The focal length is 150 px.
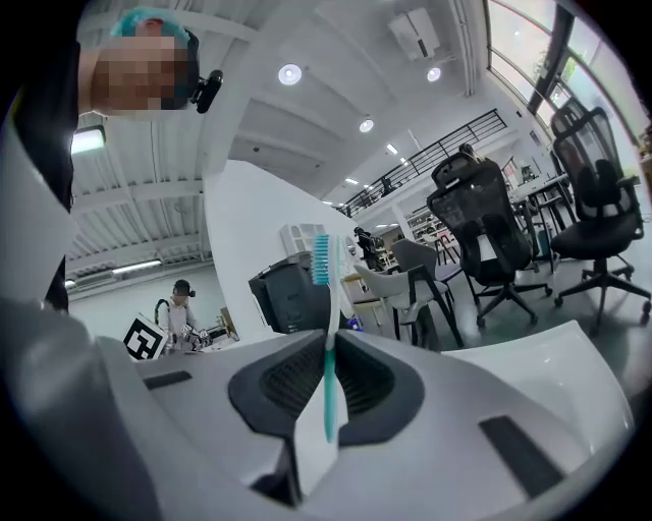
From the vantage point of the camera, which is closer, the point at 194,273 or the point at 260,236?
the point at 260,236

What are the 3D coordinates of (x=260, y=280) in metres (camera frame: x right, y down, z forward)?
(-0.831, 0.278, 1.715)

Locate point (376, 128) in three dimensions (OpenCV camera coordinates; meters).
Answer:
(1.772, -4.970, 4.806)

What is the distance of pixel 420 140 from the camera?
4487 mm

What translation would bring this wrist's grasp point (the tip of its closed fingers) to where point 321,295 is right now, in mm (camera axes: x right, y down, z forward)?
(-76, 298, 1258)

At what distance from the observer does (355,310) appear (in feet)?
4.86

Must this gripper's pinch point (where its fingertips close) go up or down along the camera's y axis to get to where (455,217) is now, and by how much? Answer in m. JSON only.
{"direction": "up", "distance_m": 0.313}

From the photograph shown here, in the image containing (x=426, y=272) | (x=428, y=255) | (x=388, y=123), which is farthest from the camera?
(x=388, y=123)

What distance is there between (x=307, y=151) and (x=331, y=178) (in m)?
1.65

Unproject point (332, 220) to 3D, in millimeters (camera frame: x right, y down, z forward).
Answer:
(57, -1011, 4170)

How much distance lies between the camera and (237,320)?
1299mm

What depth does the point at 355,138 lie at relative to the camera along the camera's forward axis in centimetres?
535.7

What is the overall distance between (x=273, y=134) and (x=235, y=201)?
4060 mm

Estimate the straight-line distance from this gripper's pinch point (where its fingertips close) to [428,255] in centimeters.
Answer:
114.7

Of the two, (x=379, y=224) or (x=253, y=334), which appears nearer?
(x=253, y=334)

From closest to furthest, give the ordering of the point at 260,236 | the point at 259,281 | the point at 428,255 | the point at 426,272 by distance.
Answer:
the point at 426,272 < the point at 428,255 < the point at 259,281 < the point at 260,236

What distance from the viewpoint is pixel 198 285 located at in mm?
3233

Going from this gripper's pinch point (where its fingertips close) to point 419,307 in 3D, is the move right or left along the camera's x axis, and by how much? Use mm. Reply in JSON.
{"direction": "right", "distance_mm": 181}

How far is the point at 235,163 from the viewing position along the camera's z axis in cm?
276.6

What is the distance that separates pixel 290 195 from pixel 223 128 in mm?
2505

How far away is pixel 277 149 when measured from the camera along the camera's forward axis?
5181 millimetres

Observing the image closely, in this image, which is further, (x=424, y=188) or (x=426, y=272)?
(x=424, y=188)

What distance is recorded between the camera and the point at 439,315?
124.5 centimetres

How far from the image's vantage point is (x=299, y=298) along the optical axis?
126.2cm

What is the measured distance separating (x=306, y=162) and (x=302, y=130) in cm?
149.6

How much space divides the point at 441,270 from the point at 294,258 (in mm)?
1314

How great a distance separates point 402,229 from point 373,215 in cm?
143.0
